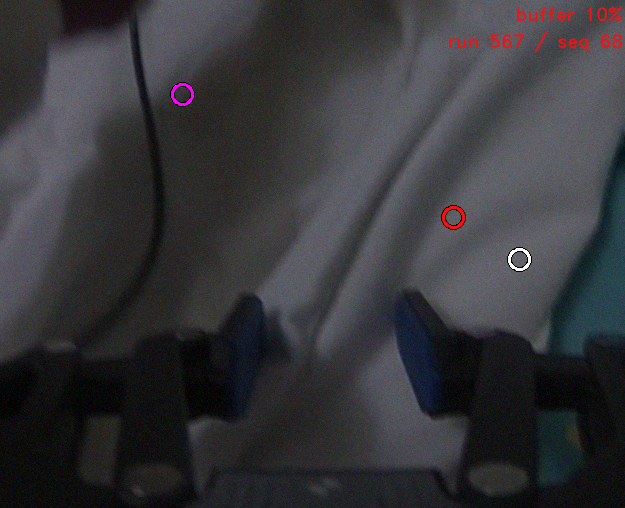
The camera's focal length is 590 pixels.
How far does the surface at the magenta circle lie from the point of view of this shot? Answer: Roughly 27.5cm
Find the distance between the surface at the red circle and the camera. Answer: Roughly 18.3cm
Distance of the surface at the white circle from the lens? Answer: Roughly 17.1cm
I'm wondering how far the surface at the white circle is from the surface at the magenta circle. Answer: Roughly 18.2cm
